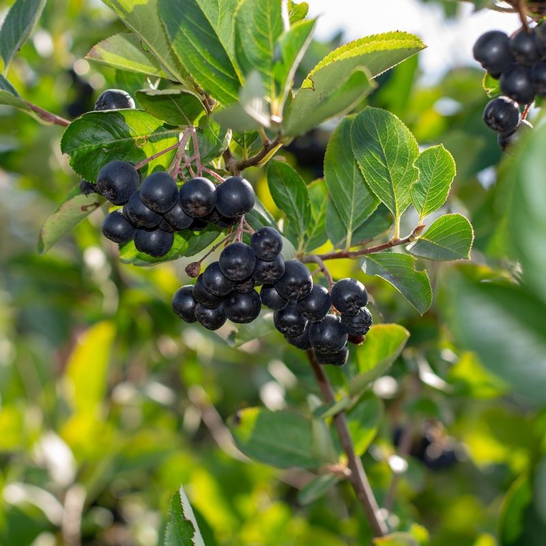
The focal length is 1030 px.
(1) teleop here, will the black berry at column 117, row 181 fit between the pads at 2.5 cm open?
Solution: yes
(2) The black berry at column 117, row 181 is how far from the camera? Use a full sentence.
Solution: The distance from the camera to the black berry at column 117, row 181 is 24.5 cm.
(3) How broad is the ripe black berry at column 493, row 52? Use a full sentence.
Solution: The real-world width of the ripe black berry at column 493, row 52 is close to 1.1 cm.
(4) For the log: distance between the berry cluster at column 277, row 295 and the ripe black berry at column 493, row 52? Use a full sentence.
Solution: As the crow flies, the berry cluster at column 277, row 295 to the ripe black berry at column 493, row 52 is 7.9 cm.
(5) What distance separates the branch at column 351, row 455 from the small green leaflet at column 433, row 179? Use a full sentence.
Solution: Between the branch at column 351, row 455 and the small green leaflet at column 433, row 179, the distance is 9.6 cm.
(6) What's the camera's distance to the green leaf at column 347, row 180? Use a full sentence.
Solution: The range from the camera to the green leaf at column 347, row 180 is 27.6 cm.
